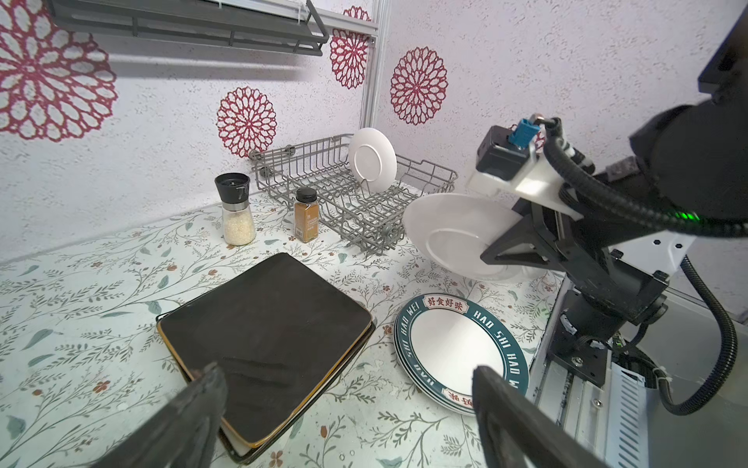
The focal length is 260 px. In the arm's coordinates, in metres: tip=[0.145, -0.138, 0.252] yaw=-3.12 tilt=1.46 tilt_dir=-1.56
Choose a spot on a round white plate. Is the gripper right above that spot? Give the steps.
Round white plate: at (450, 337)
Spot straight below the gripper: below the picture
Gap right in the picture ~ 0.182 m
Gap up in the picture ~ 0.206 m
Picture right, in the arm's axes = (cos(yaw), sin(yaw)) = (cos(-3.12), sin(-3.12)) = (-1.000, -0.022)
Picture up, in the arm's axes = (-sin(yaw), cos(yaw)) = (0.022, -1.000)
Move = gap right * picture right + gap up * picture up = 0.182 * (-1.000, -0.022) + 0.206 * (0.022, -1.000) = (-0.177, -0.210) m
New position = tip + move = (0.145, -0.138) + (-0.177, -0.210) = (-0.032, -0.348) m
Length of the move = sqrt((-0.177)**2 + (-0.210)**2) = 0.275 m
Lined up (within 0.02 m)? 0.275 >= 0.02, so no
